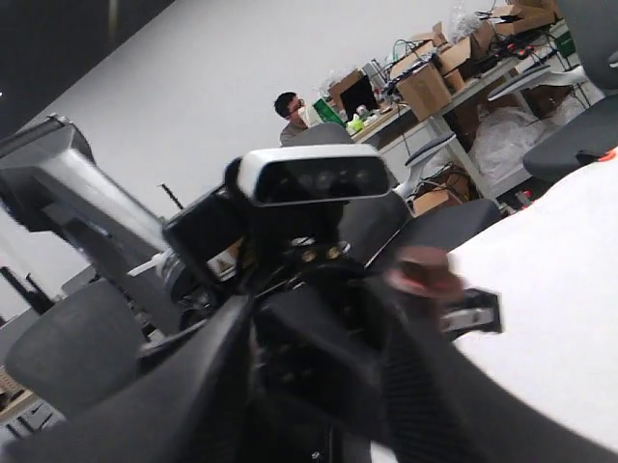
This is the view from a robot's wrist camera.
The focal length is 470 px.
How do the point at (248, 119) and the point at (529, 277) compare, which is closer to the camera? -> point at (529, 277)
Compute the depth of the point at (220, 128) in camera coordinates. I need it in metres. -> 3.80
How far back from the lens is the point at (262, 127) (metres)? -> 3.74
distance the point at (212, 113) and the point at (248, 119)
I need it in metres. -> 0.29
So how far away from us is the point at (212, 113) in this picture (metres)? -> 3.77
